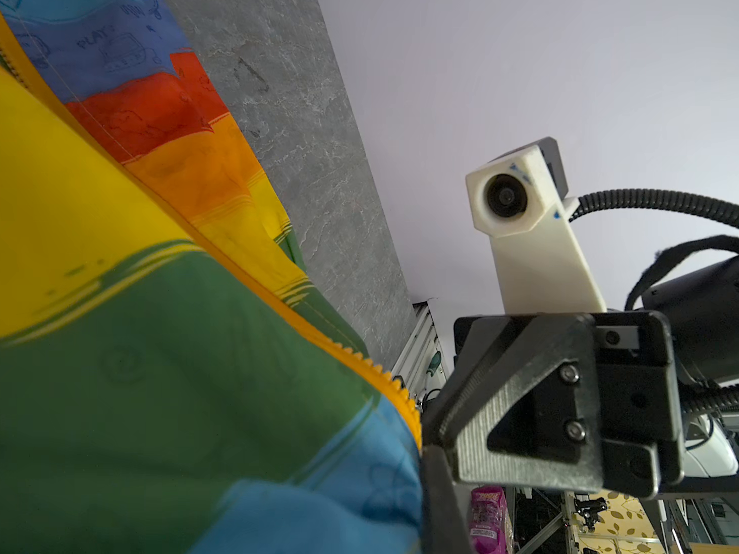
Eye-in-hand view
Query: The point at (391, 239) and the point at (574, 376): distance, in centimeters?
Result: 54.6 cm.
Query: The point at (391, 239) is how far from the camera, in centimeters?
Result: 64.7 cm.
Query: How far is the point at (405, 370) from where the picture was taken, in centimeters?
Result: 59.3 cm.
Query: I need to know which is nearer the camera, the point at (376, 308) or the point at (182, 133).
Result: The point at (182, 133).
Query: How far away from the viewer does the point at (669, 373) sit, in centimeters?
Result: 10.6 cm.
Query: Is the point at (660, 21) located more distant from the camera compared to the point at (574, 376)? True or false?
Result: True.
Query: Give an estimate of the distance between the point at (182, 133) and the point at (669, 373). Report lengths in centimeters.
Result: 34.1 cm.
